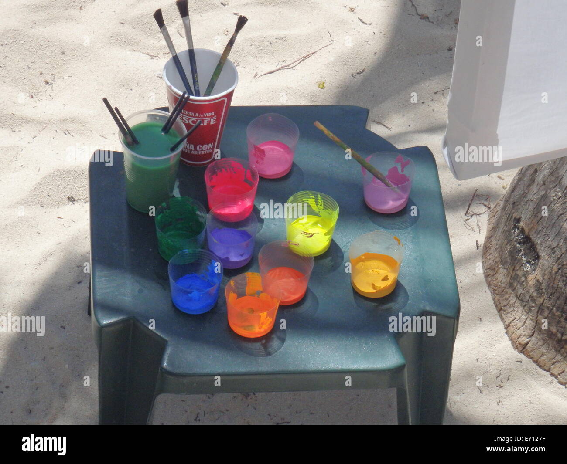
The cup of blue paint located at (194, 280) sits 38.3 in from the camera.
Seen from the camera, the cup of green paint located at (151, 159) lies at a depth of 37.5 in.
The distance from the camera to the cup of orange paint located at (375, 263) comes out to 38.7 in.
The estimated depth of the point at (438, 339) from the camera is 38.7 in.
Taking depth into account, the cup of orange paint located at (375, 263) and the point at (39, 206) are 20.9 in apart.
